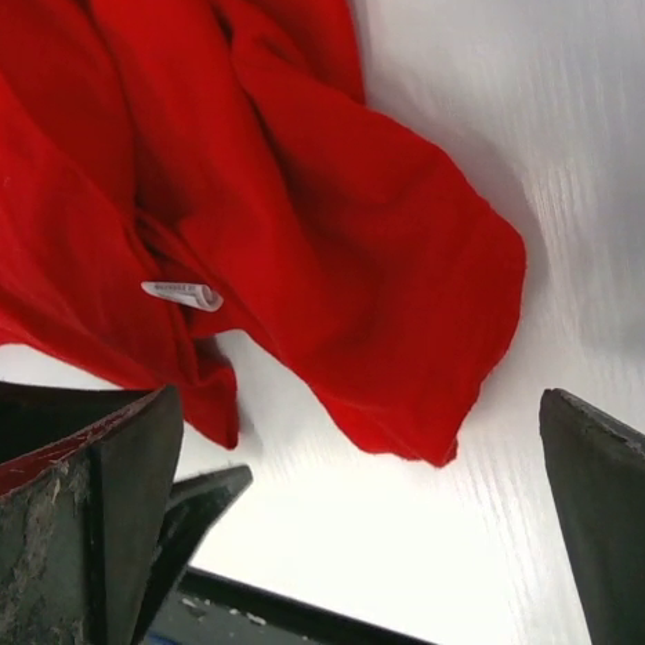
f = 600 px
[INFO] forward gap from fingertips along the gripper's axis to the red cloth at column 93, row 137: 9.4 centimeters.
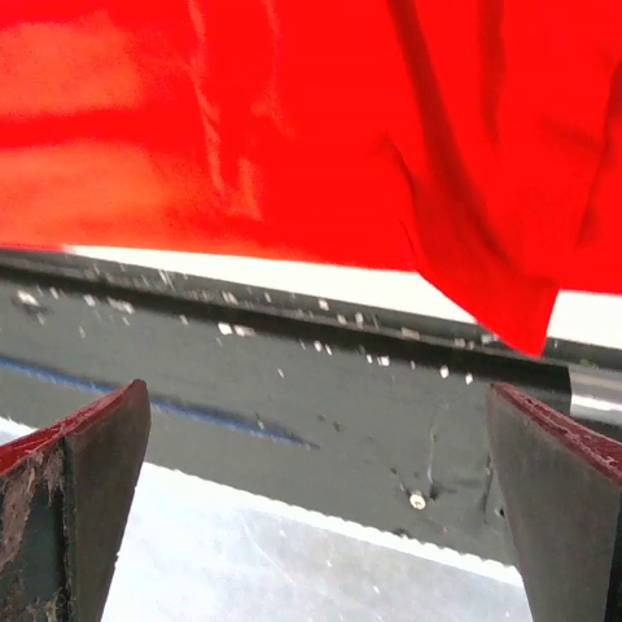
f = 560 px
[INFO] forward gap from fingertips along the gripper's axis to the red cloth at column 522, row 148: 6.8 centimeters.
